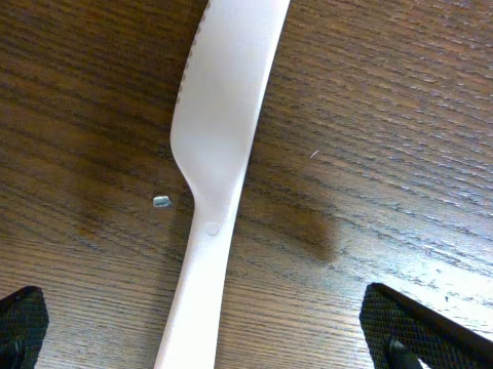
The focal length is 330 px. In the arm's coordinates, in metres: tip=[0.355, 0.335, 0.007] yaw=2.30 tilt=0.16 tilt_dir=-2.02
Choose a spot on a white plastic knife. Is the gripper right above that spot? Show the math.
White plastic knife: at (221, 113)
Where the gripper would land: (205, 283)
Gap right in the image ≈ 0.003 m
Gap up in the image ≈ 0.053 m
Image right, in the arm's axes = (cos(yaw), sin(yaw)) = (cos(2.30), sin(2.30)) = (-0.666, 0.746)
Image up, in the arm's axes = (-sin(yaw), cos(yaw)) = (-0.746, -0.666)
Move = gap right * image right + gap up * image up = 0.003 * (-0.666, 0.746) + 0.053 * (-0.746, -0.666) = (-0.042, -0.033) m
New position = tip + move = (0.355, 0.335) + (-0.042, -0.033) = (0.313, 0.302) m
Length of the move = sqrt((-0.042)^2 + (-0.033)^2) = 0.053 m
Lined up (within 0.02 m)? 0.053 >= 0.02, so no
